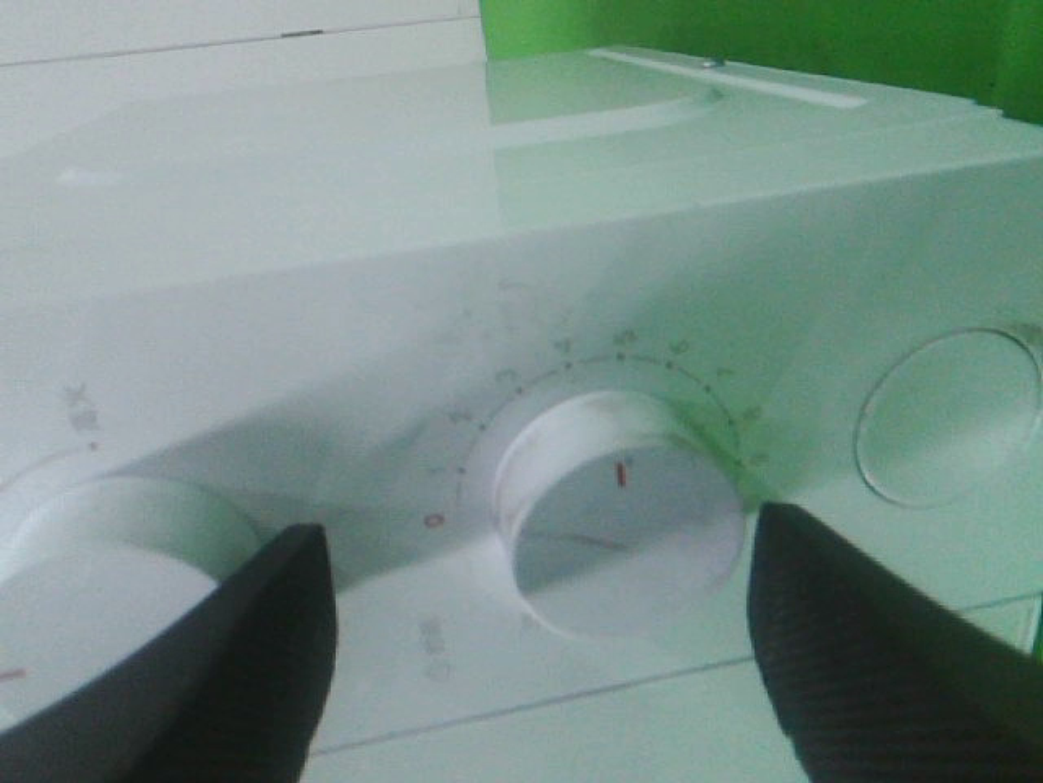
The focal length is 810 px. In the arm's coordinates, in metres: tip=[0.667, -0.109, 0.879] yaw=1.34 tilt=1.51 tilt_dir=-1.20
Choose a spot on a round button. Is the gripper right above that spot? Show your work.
Round button: pixel (949, 416)
Spot straight below the gripper: (530, 573)
Error right in the image ~ -0.023 m, after correcting for the viewing angle (in raw pixels, the point is right of the landing spot)
Error up in the image ~ -0.001 m
Image right, in the arm's axes = (cos(yaw), sin(yaw)) = (cos(1.34), sin(1.34)) = (0.229, 0.973)
Image up, in the arm's axes = (-sin(yaw), cos(yaw)) = (-0.973, 0.229)
Move = error right * image right + error up * image up = -0.023 * (0.229, 0.973) + (-0.001) * (-0.973, 0.229) = (-0.004, -0.023) m
New position = tip + move = (0.667, -0.109) + (-0.004, -0.023) = (0.663, -0.132) m
Distance to move = sqrt((-0.004)**2 + (-0.023)**2) = 0.023 m
Lined up (within 0.02 m)? 0.023 >= 0.02, so no
